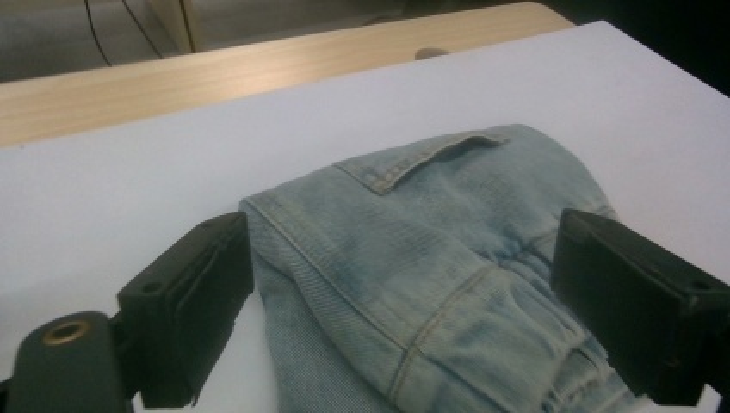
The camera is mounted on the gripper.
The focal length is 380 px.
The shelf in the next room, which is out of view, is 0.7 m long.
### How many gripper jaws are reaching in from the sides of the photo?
Two jaws

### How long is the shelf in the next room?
0.7 m

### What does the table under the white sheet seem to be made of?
It seems to be made of light-coloured wood.

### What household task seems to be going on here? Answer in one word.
Folding

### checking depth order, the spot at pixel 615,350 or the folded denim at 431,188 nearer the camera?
the spot at pixel 615,350

